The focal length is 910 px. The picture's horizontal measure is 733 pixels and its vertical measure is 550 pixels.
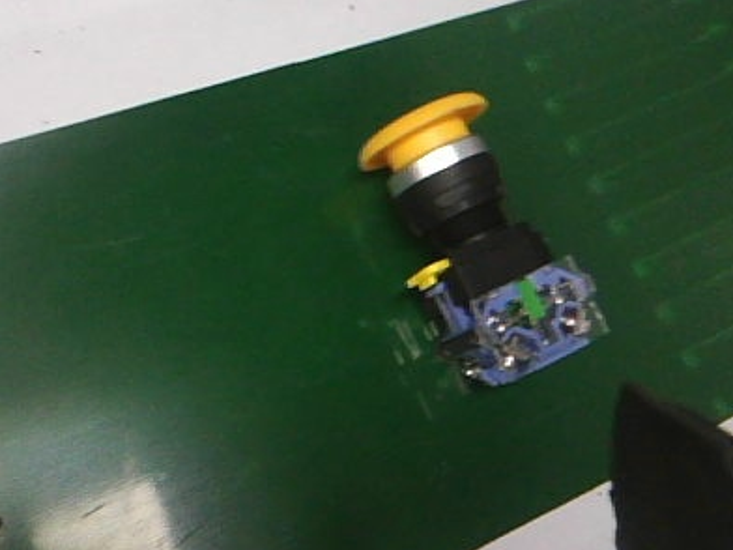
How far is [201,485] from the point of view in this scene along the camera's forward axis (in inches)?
9.25

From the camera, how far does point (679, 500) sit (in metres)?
0.09

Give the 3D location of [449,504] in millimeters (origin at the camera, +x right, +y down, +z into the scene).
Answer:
(22, 62, 251)

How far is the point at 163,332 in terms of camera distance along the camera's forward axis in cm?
24.5

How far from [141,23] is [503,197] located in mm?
165

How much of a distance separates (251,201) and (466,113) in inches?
2.60

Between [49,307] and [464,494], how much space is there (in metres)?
0.12

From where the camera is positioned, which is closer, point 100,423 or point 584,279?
point 100,423

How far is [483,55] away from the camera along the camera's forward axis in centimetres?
29.1

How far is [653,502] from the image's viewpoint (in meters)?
0.10

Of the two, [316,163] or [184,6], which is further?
[184,6]

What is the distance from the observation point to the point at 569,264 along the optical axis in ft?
0.88

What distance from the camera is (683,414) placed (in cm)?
9.4

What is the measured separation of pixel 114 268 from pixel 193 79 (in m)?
0.12

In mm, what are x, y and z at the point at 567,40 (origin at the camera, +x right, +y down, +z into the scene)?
(64, -75, 299)

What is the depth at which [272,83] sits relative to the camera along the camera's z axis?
279 millimetres

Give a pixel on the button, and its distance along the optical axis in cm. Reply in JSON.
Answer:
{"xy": [477, 251], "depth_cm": 25.5}
